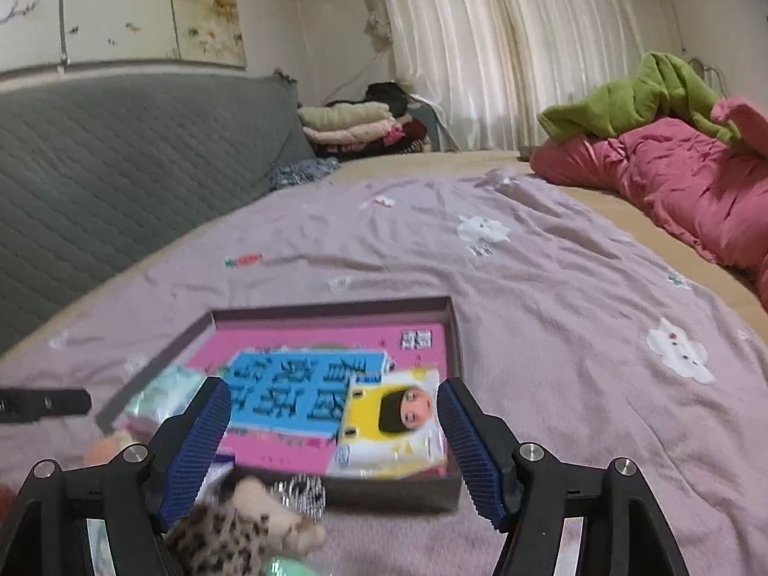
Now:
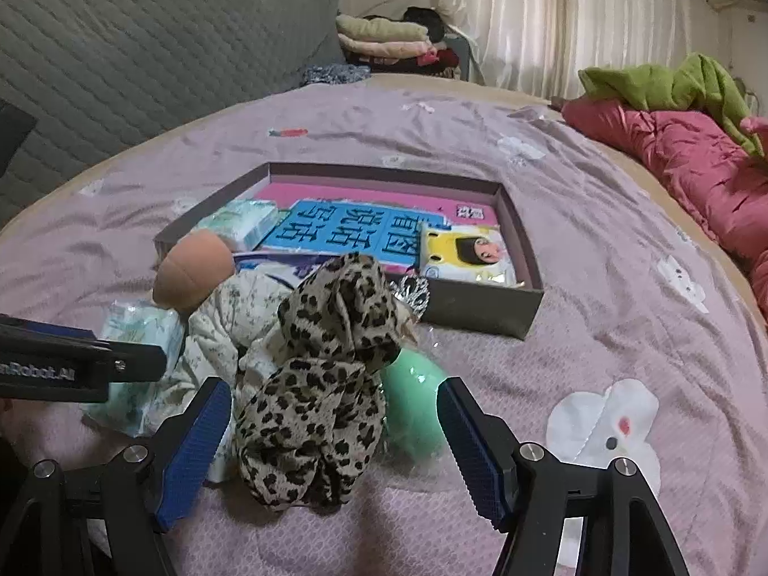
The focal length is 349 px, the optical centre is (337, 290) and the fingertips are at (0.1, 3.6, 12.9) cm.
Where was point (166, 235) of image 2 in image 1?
[102, 417]
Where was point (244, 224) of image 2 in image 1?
[169, 402]
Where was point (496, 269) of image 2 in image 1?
[418, 439]
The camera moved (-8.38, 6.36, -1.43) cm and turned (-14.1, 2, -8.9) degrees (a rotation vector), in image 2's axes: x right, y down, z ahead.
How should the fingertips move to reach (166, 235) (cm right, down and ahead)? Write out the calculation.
Match in image 1: (102, 417)
Lens distortion: too large to triangulate
Depth by eye ≈ 28.3 cm
Right of the camera ≈ -15.2 cm
Down from the camera ≈ -4.9 cm
From the fingertips = (right, down, depth) - fingertips = (-15.2, -4.9, 28.3) - (0.1, 3.6, 12.9) = (-15.3, -8.5, 15.4) cm
Would closing now pinch that exact spot? no
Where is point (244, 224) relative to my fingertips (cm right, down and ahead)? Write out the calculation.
Match in image 1: (169, 402)
Lens distortion: too large to triangulate
Depth by eye ≈ 28.6 cm
Right of the camera ≈ -7.9 cm
Down from the camera ≈ -5.5 cm
From the fingertips = (right, down, depth) - fingertips = (-7.9, -5.5, 28.6) - (0.1, 3.6, 12.9) = (-8.0, -9.1, 15.7) cm
Would closing now pinch that exact spot? no
